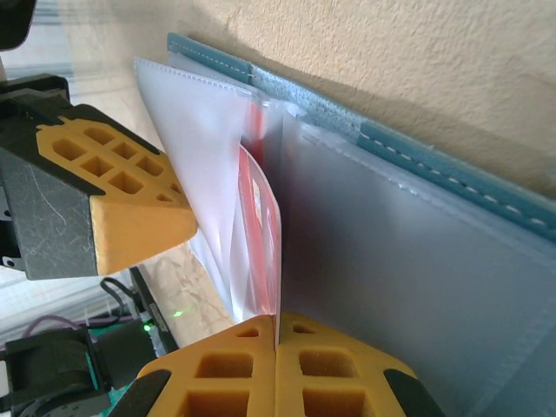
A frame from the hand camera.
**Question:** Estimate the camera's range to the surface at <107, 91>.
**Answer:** 28.4 cm

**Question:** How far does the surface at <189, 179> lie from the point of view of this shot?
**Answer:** 12.3 cm

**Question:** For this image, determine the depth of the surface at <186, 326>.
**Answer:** 29.1 cm

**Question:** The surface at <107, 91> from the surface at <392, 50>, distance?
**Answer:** 28.4 cm

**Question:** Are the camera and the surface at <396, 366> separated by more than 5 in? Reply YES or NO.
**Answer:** NO

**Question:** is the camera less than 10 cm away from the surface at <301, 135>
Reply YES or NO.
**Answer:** YES

